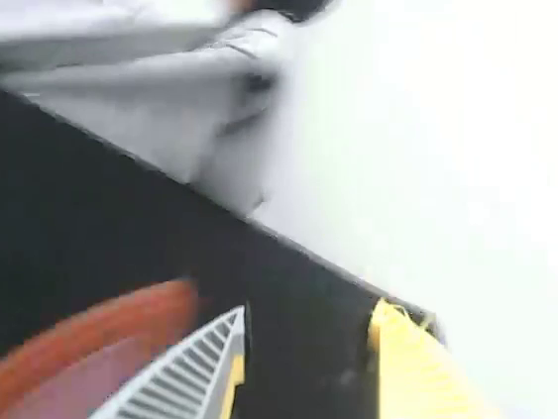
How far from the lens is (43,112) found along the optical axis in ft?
1.394

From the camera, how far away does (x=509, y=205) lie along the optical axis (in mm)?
804

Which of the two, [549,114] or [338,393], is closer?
[338,393]

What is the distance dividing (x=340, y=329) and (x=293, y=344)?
0.325ft

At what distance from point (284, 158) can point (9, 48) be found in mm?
937

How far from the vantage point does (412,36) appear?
112.8 centimetres

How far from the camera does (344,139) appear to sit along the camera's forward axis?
45.87 inches

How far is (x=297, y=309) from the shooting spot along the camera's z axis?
51.8 centimetres

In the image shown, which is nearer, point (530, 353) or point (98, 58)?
point (98, 58)

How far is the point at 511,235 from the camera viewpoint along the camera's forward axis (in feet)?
2.582

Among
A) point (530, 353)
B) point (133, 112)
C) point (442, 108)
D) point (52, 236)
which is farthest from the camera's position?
point (442, 108)

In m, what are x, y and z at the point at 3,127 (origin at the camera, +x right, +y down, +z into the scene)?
(-0.231, -0.069, 0.381)

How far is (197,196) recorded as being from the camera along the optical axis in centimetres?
51.5

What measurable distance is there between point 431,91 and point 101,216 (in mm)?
842

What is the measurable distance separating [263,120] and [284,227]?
26.63 inches

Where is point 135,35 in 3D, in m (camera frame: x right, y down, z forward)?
(-0.138, -0.167, 0.436)

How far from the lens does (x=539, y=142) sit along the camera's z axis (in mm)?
804

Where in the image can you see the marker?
(76, 338)
